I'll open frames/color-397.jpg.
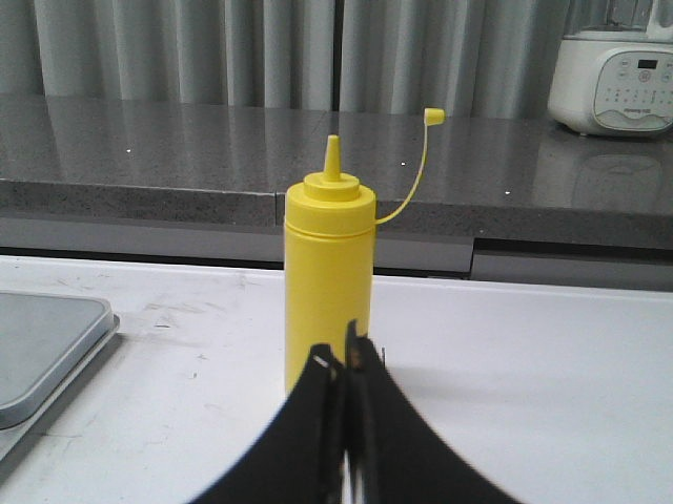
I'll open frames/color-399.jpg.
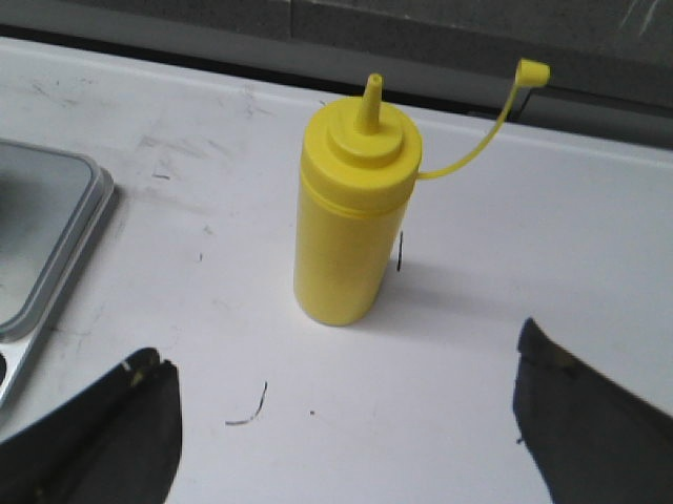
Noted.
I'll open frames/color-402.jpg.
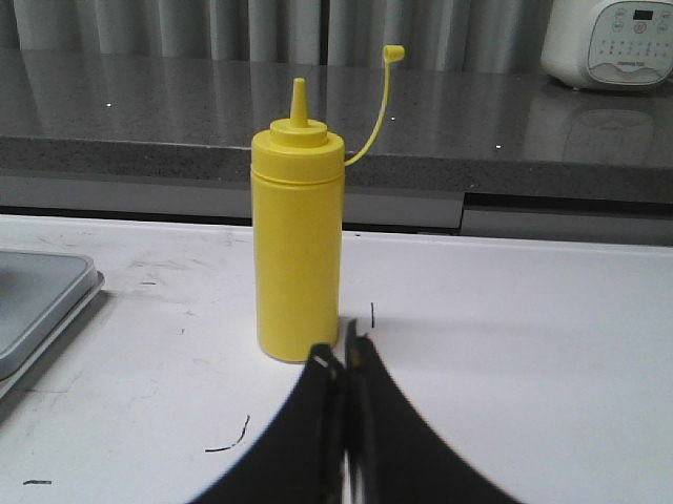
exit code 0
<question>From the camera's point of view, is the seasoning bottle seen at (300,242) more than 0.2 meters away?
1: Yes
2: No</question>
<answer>1</answer>
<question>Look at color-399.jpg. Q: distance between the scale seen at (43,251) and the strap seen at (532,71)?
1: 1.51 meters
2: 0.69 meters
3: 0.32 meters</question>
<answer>3</answer>
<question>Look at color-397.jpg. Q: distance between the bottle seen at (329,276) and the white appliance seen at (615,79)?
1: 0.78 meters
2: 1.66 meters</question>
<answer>1</answer>
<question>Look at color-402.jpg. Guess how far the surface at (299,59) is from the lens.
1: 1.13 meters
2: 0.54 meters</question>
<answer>1</answer>
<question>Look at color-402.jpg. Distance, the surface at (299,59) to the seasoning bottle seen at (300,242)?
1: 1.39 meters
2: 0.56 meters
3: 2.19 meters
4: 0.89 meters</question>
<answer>4</answer>
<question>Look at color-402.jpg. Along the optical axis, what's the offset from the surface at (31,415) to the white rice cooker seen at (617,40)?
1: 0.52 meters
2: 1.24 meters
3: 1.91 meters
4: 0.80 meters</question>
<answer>1</answer>
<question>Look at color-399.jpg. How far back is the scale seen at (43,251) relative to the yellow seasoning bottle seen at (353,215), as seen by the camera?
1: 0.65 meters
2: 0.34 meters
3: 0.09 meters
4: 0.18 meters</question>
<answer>3</answer>
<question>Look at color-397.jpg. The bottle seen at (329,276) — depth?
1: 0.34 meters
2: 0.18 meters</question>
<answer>1</answer>
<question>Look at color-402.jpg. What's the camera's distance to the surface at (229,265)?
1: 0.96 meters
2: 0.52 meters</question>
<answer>2</answer>
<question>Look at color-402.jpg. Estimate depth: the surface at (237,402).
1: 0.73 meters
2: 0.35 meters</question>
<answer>2</answer>
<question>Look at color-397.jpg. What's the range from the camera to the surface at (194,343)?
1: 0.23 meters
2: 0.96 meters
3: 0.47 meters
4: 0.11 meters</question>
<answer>3</answer>
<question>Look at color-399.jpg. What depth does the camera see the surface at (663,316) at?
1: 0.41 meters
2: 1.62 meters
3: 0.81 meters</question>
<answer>1</answer>
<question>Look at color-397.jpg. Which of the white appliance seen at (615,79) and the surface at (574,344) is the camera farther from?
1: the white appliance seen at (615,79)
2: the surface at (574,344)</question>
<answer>1</answer>
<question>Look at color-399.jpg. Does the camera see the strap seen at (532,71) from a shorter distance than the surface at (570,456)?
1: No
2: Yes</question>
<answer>1</answer>
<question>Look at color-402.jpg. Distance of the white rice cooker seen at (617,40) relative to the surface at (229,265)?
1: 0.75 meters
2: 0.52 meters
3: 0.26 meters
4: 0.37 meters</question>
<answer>1</answer>
